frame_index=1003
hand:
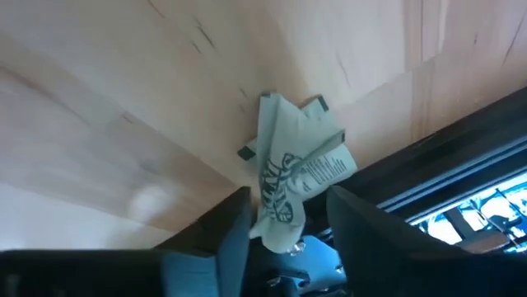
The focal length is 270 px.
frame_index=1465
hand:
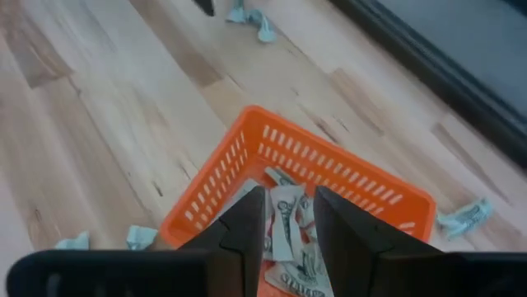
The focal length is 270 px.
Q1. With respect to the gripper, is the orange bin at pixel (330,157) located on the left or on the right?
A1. Right.

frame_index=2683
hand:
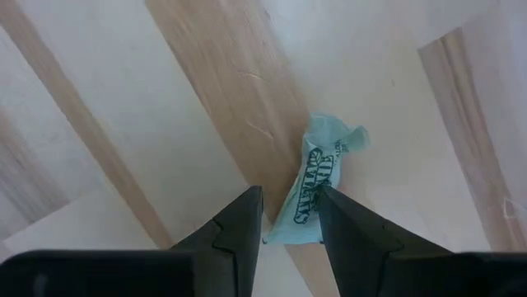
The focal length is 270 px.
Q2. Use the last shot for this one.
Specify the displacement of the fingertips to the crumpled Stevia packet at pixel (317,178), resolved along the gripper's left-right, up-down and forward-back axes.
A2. Right by 1 cm; up by 1 cm; back by 0 cm.

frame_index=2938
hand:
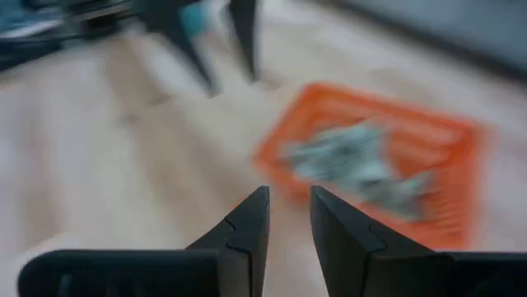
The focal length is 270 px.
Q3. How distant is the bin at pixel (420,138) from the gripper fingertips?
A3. ~19 cm.

